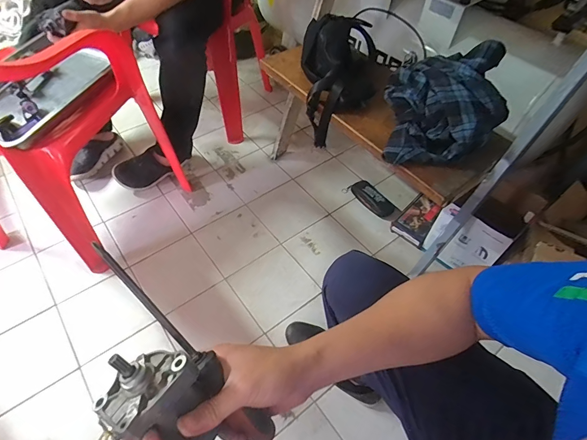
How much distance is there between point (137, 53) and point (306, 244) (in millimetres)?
1280

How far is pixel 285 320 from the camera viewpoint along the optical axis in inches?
35.50

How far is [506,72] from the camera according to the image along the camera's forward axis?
84.1 cm

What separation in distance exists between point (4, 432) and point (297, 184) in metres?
0.974

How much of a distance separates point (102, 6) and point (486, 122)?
0.931m

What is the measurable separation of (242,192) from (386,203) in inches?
18.70

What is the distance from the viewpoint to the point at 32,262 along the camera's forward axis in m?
0.991

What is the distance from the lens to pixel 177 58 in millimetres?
922

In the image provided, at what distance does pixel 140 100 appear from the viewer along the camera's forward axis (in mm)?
902

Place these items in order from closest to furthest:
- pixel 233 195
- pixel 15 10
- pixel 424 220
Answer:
pixel 424 220 < pixel 233 195 < pixel 15 10

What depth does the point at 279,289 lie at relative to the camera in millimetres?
962

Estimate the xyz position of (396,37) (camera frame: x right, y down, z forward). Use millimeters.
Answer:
(318, -563, 1080)

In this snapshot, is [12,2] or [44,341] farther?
[12,2]

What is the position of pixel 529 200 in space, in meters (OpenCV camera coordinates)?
(0.593, -0.049, 0.880)

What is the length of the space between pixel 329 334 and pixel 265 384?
83 millimetres

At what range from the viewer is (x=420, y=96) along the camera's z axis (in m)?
0.710

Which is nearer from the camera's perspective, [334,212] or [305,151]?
[334,212]

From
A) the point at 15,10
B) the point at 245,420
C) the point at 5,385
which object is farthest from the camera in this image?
the point at 15,10

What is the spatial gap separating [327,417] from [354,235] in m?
0.511

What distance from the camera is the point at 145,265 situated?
100.6 cm

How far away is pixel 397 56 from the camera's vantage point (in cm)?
118.9

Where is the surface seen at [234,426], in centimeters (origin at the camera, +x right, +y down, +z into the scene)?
(-5.2, 18.4, 31.2)
